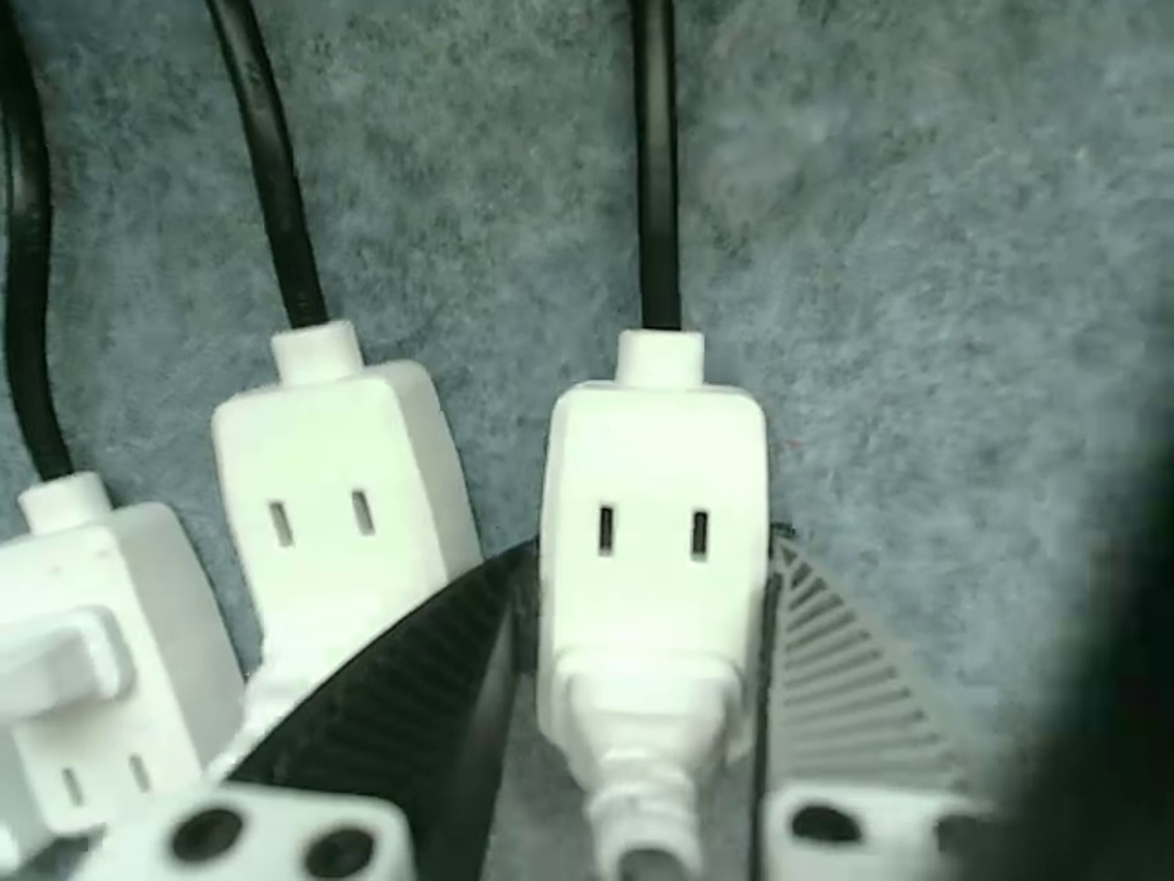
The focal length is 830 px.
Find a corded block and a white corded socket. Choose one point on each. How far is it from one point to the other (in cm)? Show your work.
Corded block: pixel (349, 512), depth ≈ 11.0 cm
White corded socket: pixel (653, 496), depth ≈ 10.6 cm
Gap across the image ≈ 4.0 cm
Depth gap = 11.0 - 10.6 = 0.4 cm
Straight-line distance = sqrt(gap across the image^2 + depth gap^2) = sqrt(4.0^2 + 0.4^2) = 4.0 cm
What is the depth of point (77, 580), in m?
0.120
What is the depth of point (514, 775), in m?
0.141
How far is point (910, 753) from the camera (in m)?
0.082
